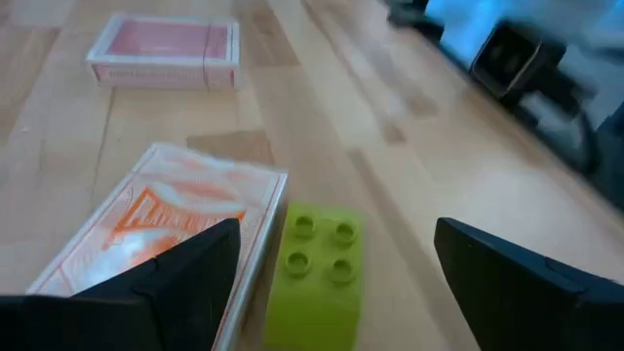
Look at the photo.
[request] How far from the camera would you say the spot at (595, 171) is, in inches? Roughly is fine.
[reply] 8 in
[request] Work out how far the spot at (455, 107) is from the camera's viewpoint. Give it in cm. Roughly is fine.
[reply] 24 cm
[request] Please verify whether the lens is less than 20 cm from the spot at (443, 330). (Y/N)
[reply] Y
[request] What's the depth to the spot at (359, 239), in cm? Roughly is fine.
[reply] 13 cm
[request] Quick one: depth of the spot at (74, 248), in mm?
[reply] 110 mm
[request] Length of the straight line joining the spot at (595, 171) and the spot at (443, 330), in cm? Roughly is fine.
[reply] 17 cm
